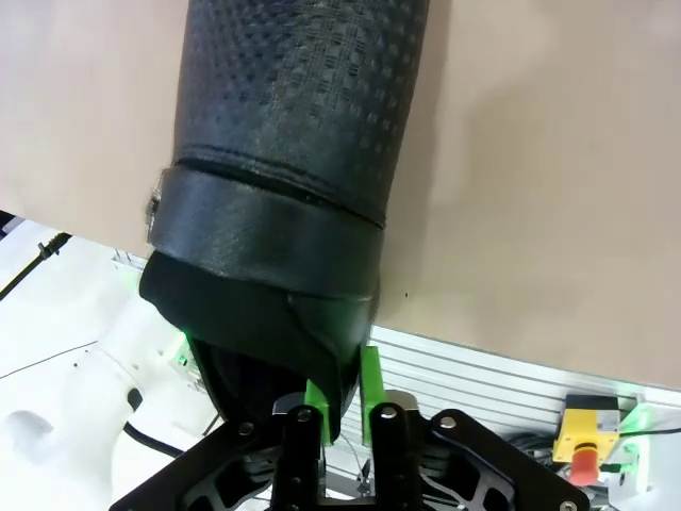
### Please compare the point at (x=452, y=203) and the point at (x=508, y=86) and say which is nearer to the camera. Reply in plain English.
Should be the point at (x=508, y=86).

### the depth at the point at (x=129, y=87)? Give it in cm. Reply in plain English.
Looks like 17.9 cm.

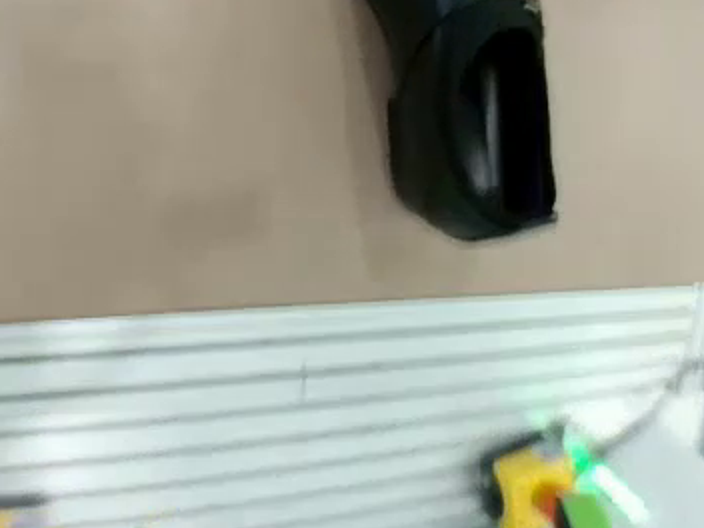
### Please compare the point at (x=71, y=205) and the point at (x=135, y=343) and say which is nearer to the camera. Reply in plain English.
Should be the point at (x=71, y=205).

### the depth at the point at (x=233, y=267)? Give it in cm. Reply in plain English.
Looks like 39.8 cm.

